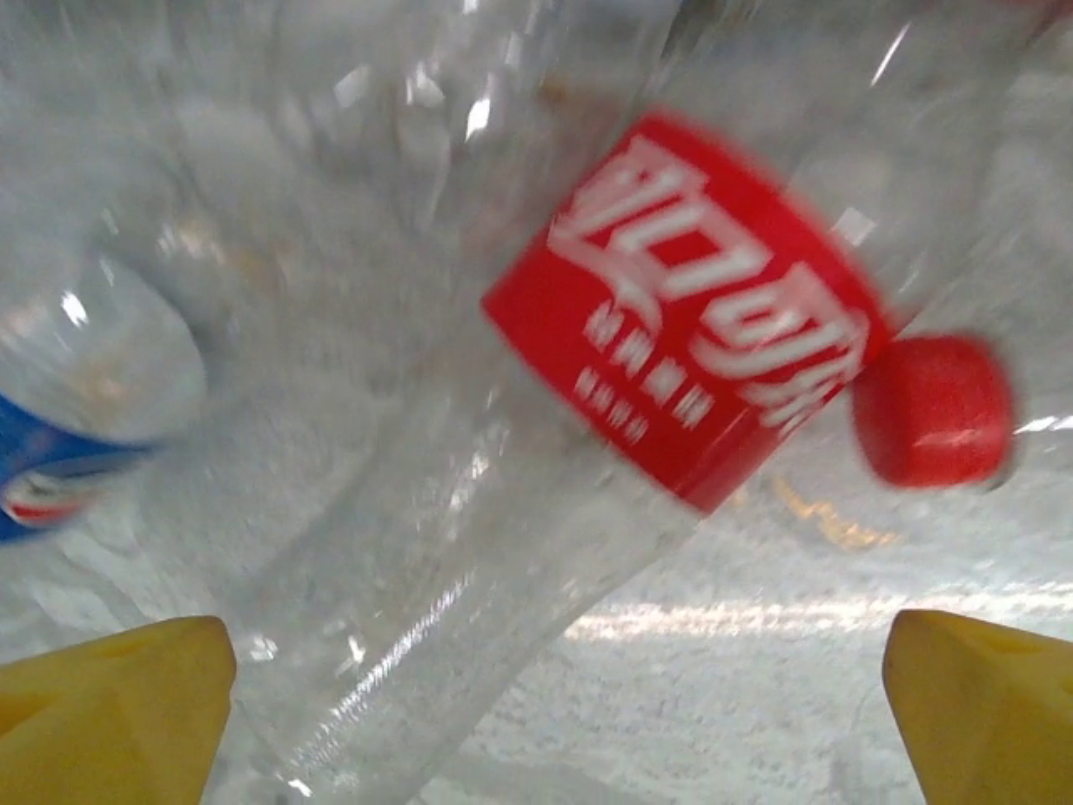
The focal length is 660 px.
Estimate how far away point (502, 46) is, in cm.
15.5
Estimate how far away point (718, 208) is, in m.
0.097
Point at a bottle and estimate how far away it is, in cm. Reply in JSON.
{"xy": [564, 445], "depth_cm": 16.6}
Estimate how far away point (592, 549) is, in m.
0.169
